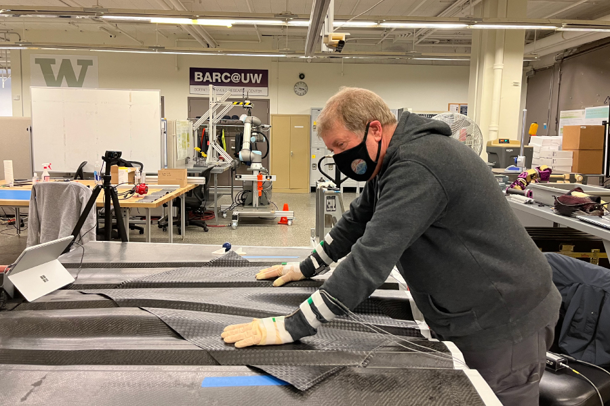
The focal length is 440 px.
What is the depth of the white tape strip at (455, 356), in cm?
108.0
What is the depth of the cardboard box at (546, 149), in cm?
506.4
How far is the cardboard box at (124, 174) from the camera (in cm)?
495.3
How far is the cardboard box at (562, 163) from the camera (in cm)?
482.8
